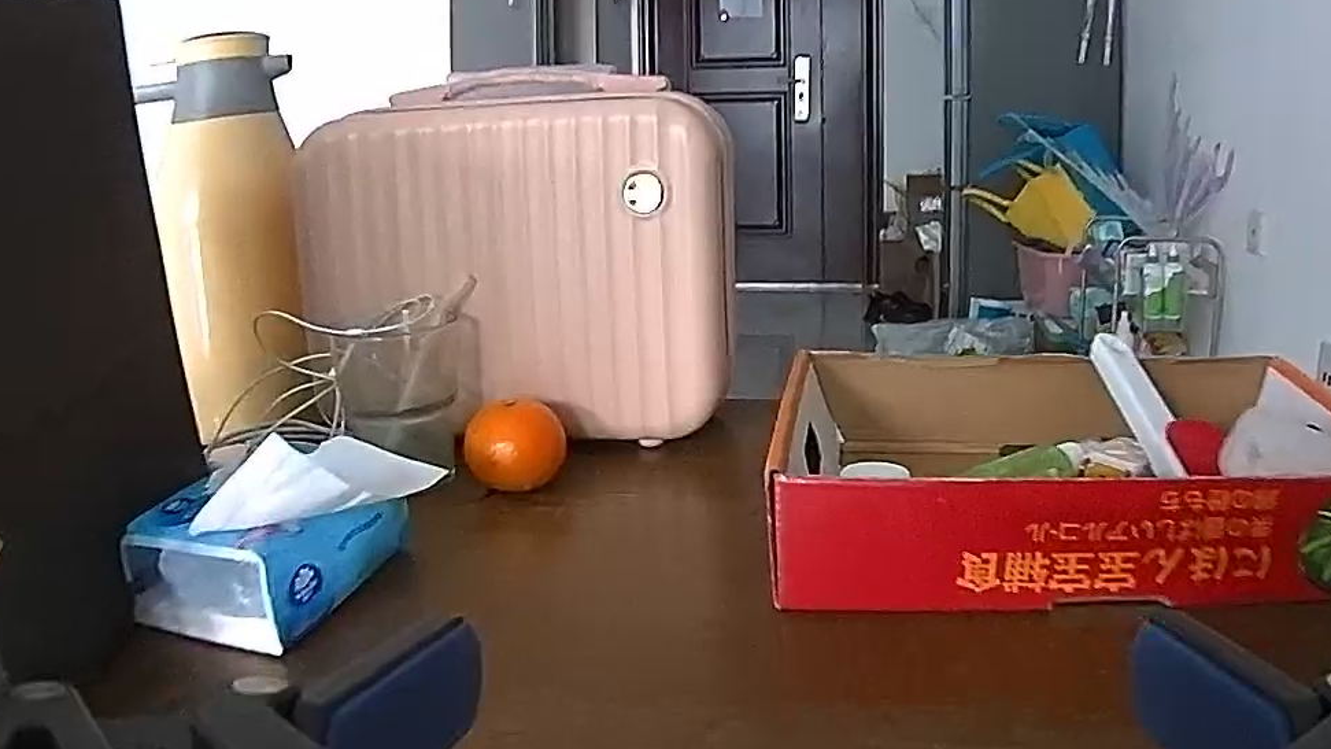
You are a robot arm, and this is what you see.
Of the statements the yellow thermos is nearer or the tissue pack is nearer, regarding closeness to the lens, which one holds?
Answer:
the tissue pack is nearer
Measuring horizontal pixel position from the image's left edge, is the orange at (514,445) farther from that edge than the yellow thermos?
Answer:
yes
If depth is the z coordinate along the optical axis, pointing away from the lens, is the depth of the tissue pack lower than that of the yellow thermos?
Answer:
yes
A cursor meant for the yellow thermos was placed on the orange at (514,445) by mistake. Which direction, as seen in this photo, corrects it: left or right?
Answer:
left
